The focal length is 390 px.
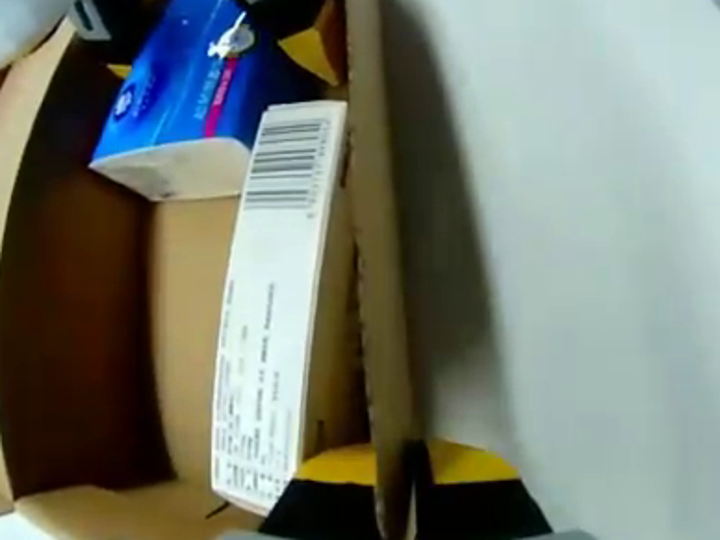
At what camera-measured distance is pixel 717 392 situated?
0.111 meters

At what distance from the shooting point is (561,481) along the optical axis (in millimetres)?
125

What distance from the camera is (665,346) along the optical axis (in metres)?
0.124

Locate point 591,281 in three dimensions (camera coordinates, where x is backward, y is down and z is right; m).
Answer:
(-0.139, 0.005, 0.093)

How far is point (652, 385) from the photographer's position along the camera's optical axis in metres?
0.123

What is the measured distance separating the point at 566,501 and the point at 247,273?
0.148 meters

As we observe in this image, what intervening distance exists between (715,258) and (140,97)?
27.4cm

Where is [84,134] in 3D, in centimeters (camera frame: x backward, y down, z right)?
(-16.0, -7.0, -14.8)

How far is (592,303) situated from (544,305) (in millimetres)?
21

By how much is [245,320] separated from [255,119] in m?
0.081

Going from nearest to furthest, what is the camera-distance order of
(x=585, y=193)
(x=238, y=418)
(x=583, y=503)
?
1. (x=238, y=418)
2. (x=583, y=503)
3. (x=585, y=193)

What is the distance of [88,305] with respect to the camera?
0.533 feet

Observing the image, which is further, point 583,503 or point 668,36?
point 668,36

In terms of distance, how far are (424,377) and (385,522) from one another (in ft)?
0.273

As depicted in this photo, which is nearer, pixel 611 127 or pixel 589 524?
pixel 589 524

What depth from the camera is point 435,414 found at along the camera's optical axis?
5.72 inches

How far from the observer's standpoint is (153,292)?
19.4 centimetres

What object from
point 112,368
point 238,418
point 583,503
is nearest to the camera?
point 238,418

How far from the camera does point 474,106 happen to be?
0.168 metres

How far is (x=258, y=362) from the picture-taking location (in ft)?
0.323

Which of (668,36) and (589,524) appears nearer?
(589,524)

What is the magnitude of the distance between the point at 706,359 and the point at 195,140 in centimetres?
22.9

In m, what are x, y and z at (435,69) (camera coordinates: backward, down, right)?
(-0.178, -0.102, 0.037)
